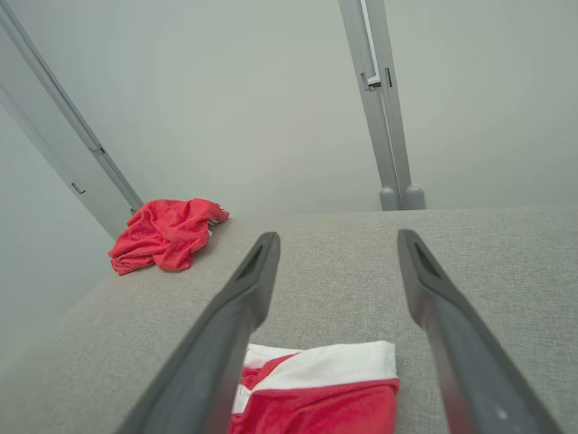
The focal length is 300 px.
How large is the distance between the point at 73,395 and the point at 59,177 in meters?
0.72

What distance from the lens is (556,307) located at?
204 mm

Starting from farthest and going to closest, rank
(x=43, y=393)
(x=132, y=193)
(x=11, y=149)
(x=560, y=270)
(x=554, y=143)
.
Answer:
(x=132, y=193) → (x=11, y=149) → (x=554, y=143) → (x=43, y=393) → (x=560, y=270)

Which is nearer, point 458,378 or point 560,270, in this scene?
point 458,378

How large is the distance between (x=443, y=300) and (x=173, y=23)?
849 millimetres

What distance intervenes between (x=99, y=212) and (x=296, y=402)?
0.95 meters

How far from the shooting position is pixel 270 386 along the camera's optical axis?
204mm

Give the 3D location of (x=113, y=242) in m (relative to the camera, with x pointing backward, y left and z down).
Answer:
(-0.981, 0.539, 0.078)

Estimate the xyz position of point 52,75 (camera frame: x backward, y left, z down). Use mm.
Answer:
(-1030, 770, -462)

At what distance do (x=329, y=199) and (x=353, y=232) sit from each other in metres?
0.42

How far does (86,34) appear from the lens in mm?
854

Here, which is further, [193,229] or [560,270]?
[193,229]

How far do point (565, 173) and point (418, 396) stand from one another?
567 mm

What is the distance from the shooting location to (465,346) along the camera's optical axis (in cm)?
6.3

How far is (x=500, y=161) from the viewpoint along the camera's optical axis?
0.54 m

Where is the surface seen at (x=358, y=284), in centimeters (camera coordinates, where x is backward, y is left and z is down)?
(-30.3, -7.3, 7.0)

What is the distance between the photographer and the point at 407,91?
55.6cm

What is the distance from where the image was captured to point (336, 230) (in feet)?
1.34

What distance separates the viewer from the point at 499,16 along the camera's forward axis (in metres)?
0.42

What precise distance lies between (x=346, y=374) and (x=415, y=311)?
0.12m

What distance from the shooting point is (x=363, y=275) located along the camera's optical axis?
0.31m

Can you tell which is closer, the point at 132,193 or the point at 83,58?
the point at 83,58

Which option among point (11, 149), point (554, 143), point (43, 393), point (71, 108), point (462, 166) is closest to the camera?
point (43, 393)
